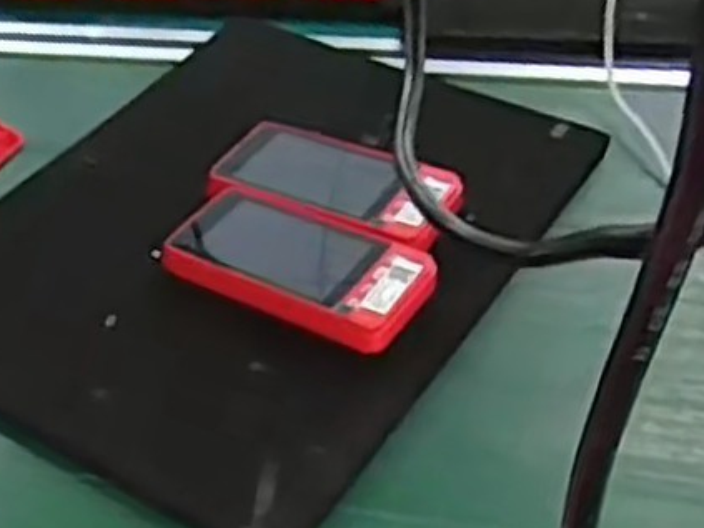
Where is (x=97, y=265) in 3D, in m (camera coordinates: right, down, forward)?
(-0.129, 0.000, 0.539)

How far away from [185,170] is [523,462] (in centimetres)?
23.1

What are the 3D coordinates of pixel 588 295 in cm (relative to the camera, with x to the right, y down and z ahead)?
(11.6, 1.7, 59.2)

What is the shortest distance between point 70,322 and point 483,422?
202mm

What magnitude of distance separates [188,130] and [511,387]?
229mm

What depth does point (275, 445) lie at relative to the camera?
1.506 feet

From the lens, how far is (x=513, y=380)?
1.800 ft

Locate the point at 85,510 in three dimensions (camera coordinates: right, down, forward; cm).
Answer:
(-11.0, 10.3, 43.8)

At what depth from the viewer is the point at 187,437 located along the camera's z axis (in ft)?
1.505

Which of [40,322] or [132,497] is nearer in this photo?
[132,497]

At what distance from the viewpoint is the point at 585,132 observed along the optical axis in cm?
66.6

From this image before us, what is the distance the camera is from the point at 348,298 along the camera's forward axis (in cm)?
50.3

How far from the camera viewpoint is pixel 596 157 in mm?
660

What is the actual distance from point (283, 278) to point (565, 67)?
0.272 metres

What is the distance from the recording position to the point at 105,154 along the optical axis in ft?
2.026

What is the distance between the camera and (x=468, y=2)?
776 millimetres

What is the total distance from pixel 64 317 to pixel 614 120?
348 millimetres

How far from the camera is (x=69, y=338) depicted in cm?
50.3

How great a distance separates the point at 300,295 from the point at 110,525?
0.454ft
